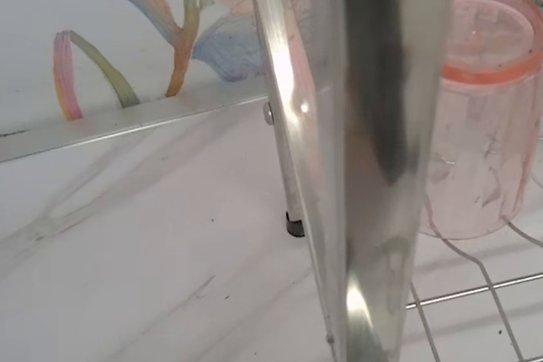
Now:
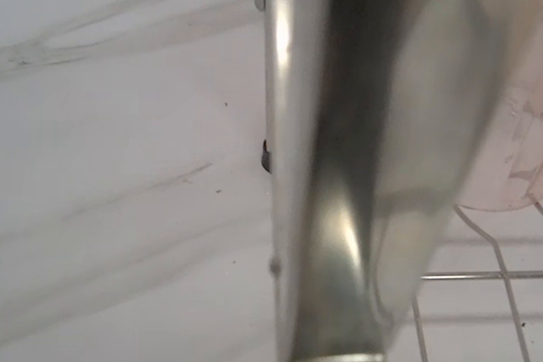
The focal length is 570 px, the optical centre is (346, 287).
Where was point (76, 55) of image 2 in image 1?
[80, 217]
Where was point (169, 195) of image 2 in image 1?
[189, 313]
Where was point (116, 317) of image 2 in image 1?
out of view
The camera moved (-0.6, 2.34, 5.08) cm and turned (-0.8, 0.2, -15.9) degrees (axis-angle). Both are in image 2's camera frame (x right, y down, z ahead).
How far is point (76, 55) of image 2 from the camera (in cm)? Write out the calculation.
Same point in image 1: (80, 217)
Lens distortion: small, but non-square pixels can throw off triangulation
Depth ≈ 28.8 cm
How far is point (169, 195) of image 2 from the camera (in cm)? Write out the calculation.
Same point in image 1: (189, 313)
Lens distortion: small, but non-square pixels can throw off triangulation
Depth ≈ 25.6 cm
